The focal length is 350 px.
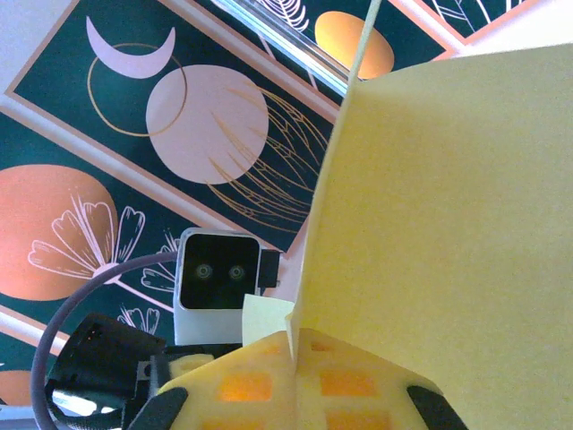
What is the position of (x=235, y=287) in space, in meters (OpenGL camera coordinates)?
(-0.029, -0.039, -0.203)

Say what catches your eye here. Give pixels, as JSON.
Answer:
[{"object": "sheet", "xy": [448, 215]}]

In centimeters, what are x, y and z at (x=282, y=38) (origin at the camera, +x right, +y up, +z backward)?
(-0.8, 39.3, -76.5)

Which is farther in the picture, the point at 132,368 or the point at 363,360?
the point at 132,368

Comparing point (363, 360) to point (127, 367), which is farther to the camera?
point (127, 367)

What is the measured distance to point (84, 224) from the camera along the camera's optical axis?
689mm

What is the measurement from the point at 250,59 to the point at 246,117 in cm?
13.0

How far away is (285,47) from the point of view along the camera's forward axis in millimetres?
777

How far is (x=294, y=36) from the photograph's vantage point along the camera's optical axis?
76.5 cm

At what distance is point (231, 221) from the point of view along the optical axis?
0.763m

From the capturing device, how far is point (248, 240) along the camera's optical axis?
20.2 centimetres

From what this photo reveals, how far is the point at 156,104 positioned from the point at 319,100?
355 mm

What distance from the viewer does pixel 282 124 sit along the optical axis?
79.2 cm

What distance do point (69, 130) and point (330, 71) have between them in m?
0.554

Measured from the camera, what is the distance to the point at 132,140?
0.715 meters

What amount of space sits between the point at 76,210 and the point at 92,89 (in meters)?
0.242

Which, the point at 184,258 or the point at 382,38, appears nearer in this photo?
the point at 184,258

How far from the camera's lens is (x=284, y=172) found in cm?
79.1
